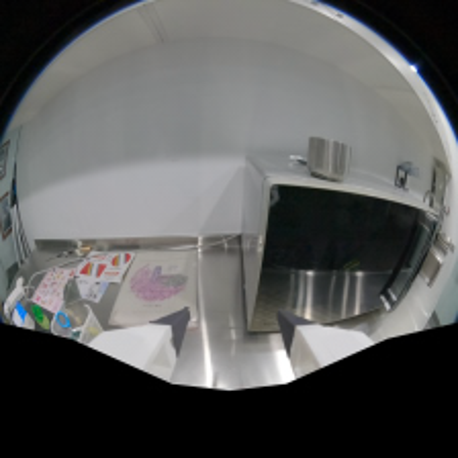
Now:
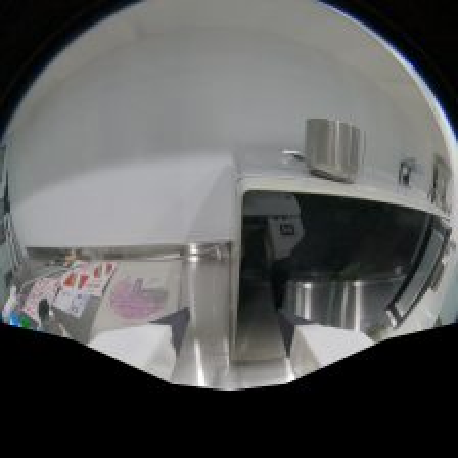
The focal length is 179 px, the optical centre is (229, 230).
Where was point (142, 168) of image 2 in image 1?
[164, 166]
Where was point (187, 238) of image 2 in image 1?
[202, 230]
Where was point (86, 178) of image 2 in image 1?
[108, 173]
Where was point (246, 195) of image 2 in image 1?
[271, 188]
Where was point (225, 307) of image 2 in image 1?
[239, 290]
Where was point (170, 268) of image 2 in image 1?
[187, 257]
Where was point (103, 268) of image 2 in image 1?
[121, 258]
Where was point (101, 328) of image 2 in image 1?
[121, 310]
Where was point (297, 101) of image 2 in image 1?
[303, 110]
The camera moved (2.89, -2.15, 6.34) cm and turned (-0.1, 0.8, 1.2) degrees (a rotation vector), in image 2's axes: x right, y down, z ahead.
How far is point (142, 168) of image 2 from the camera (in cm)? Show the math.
Same point in image 1: (164, 166)
Lens distortion: too large to triangulate
Estimated depth ≈ 42.0 cm
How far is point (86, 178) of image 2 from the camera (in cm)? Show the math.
Same point in image 1: (108, 173)
Lens distortion: too large to triangulate
Estimated depth ≈ 39.8 cm
